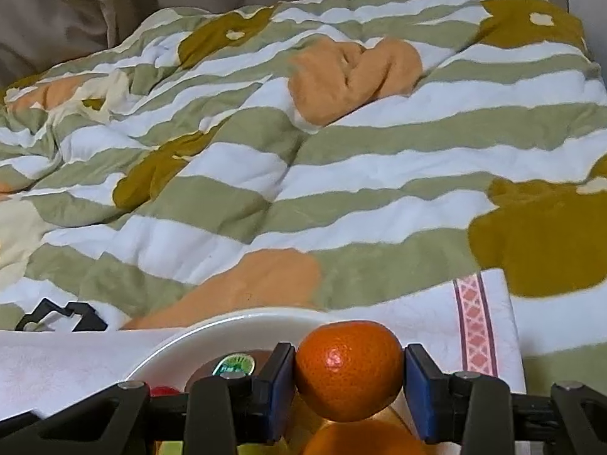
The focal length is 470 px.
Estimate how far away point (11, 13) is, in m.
0.973
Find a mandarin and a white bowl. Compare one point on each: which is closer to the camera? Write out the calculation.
Mandarin: at (348, 366), depth ≈ 12.8 cm
White bowl: at (257, 329), depth ≈ 23.5 cm
Comparison: 12.8 < 23.5
Closer: mandarin
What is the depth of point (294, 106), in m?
0.674
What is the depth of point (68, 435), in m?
0.073
